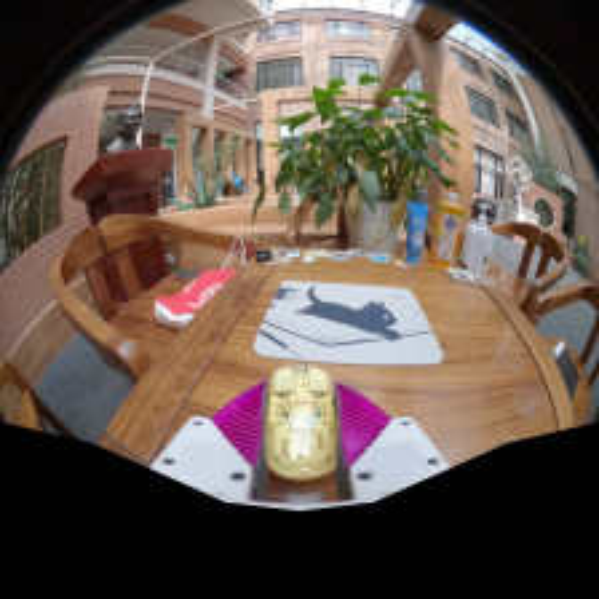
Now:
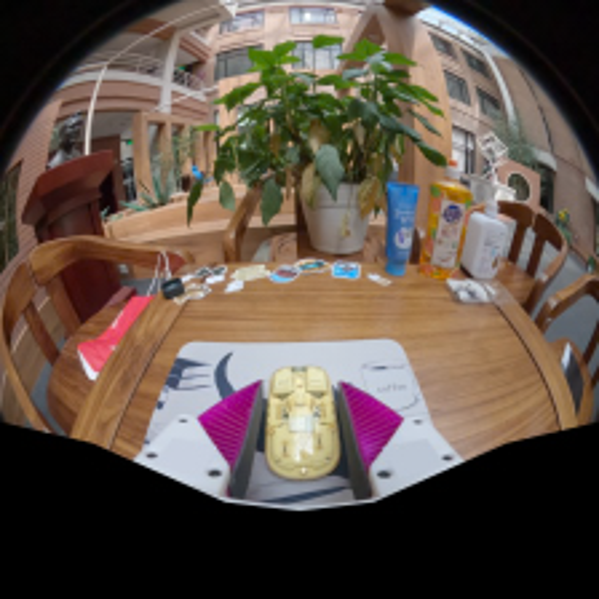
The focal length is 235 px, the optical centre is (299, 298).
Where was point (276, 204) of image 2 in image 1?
[328, 213]
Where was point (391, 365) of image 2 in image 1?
[405, 298]
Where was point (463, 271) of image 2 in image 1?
[460, 264]
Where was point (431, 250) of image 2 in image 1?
[436, 247]
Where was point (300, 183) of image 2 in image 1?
[346, 198]
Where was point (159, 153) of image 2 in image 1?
[201, 157]
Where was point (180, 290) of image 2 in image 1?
[270, 258]
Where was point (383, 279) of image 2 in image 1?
[404, 264]
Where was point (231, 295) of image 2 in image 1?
[307, 263]
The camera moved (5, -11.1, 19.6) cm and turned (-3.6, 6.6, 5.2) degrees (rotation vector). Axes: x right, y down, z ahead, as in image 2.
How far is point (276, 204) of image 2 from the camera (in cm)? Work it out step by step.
In image 1: (328, 213)
Lens distortion: too large to triangulate
Depth by eye ≈ 68.2 cm
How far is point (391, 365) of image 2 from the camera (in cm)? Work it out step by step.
In image 1: (405, 298)
Lens distortion: too large to triangulate
Depth by eye ≈ 22.5 cm
